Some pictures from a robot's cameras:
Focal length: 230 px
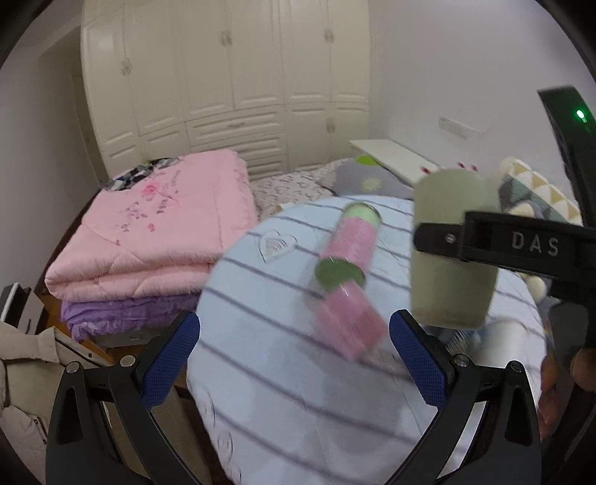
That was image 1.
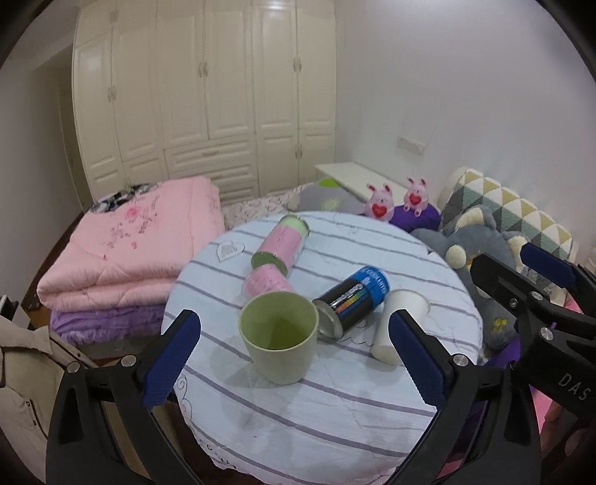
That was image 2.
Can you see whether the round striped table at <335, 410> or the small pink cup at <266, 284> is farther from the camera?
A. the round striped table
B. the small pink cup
B
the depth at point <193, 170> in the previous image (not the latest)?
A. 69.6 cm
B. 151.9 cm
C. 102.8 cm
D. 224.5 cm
C
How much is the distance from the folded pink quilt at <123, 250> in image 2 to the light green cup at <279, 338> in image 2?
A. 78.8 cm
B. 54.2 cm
A
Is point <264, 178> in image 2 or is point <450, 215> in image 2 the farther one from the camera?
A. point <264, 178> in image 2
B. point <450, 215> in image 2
A
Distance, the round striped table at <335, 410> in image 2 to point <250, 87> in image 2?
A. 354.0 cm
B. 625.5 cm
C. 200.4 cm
C
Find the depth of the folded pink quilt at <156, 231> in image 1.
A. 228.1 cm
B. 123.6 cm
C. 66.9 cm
C
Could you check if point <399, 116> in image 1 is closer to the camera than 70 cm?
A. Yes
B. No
B
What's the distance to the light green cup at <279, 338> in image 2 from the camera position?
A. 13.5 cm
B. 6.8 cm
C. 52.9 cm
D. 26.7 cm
D
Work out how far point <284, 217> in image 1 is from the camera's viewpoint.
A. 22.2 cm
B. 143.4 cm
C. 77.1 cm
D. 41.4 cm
D
